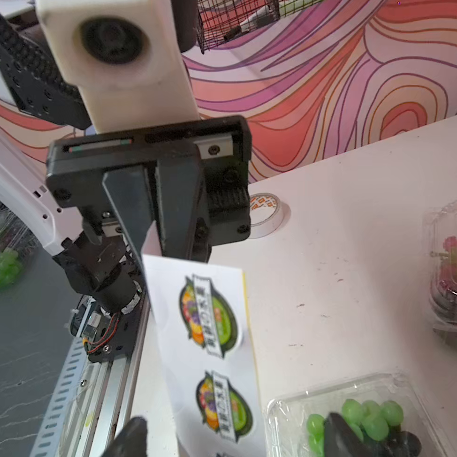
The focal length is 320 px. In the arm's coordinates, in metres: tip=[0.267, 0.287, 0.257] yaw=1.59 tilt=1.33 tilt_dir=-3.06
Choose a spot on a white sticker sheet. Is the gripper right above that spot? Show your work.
White sticker sheet: pixel (197, 294)
Going straight down, the gripper lands at: (239, 431)
Error right in the image ≈ 0.000 m
Error up in the image ≈ 0.013 m
Image right, in the arm's axes = (cos(yaw), sin(yaw)) = (cos(1.59), sin(1.59)) = (-0.019, 1.000)
Image up, in the arm's axes = (-sin(yaw), cos(yaw)) = (-1.000, -0.019)
Move = error right · image right + error up · image up = 0.000 · (-0.019, 1.000) + 0.013 · (-1.000, -0.019) = (-0.013, 0.000) m
New position = tip + move = (0.267, 0.287) + (-0.013, 0.000) = (0.254, 0.287) m
Distance to move = √((-0.013)² + 0.000²) = 0.013 m
Lined up (within 0.02 m)? 0.013 < 0.02, so yes
